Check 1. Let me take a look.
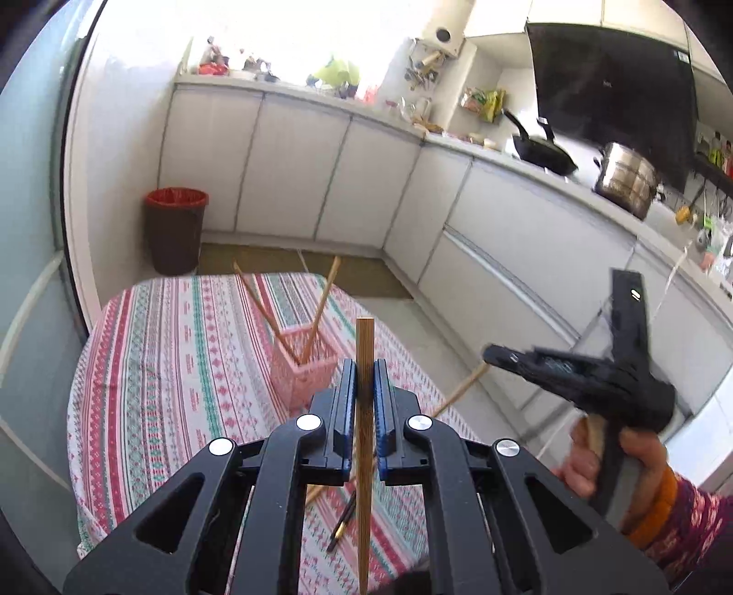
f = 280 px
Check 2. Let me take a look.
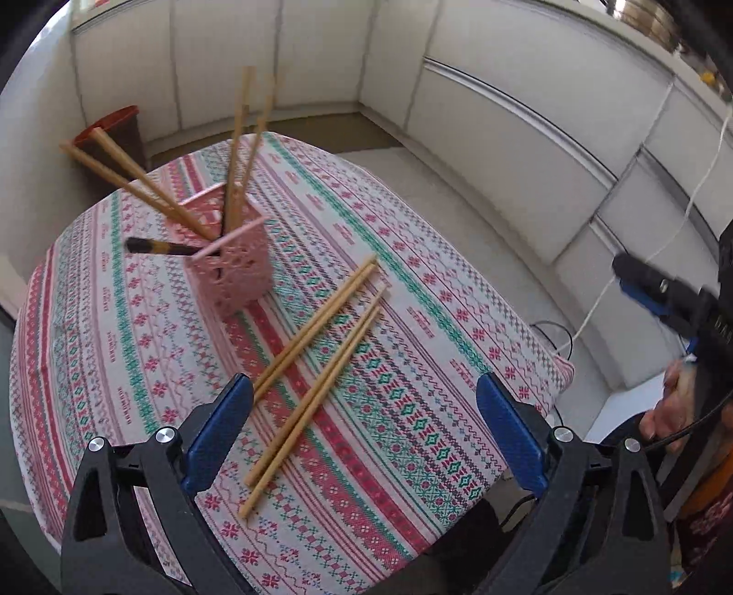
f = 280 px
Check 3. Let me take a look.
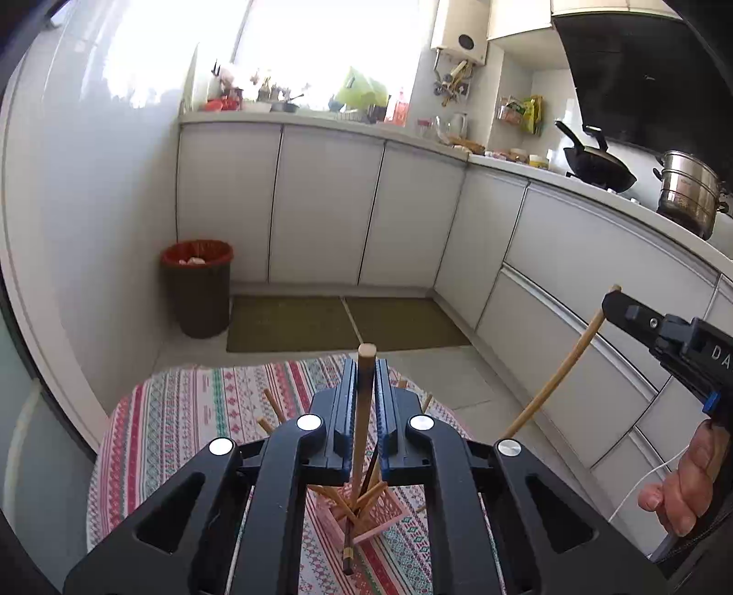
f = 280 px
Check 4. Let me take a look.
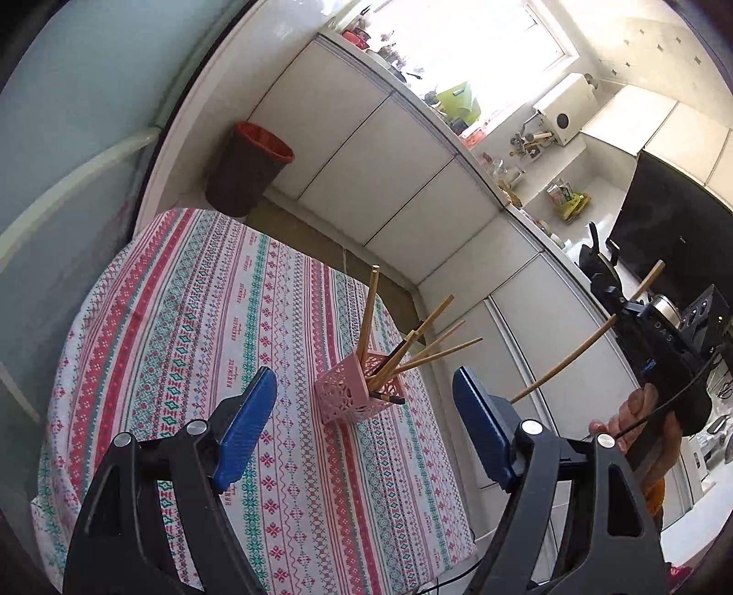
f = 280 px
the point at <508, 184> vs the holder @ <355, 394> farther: point at <508, 184>
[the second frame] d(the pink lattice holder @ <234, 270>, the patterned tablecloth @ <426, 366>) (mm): 195
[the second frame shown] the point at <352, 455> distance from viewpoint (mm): 208
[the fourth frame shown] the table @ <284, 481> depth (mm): 265
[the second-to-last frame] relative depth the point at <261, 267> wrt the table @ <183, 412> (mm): 737
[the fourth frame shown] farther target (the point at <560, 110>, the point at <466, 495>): point at <560, 110>
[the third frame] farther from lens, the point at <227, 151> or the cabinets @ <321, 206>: cabinets @ <321, 206>
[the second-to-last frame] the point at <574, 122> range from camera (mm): 945
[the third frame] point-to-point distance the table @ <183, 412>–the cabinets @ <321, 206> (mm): 879
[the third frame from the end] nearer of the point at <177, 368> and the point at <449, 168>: point at <177, 368>
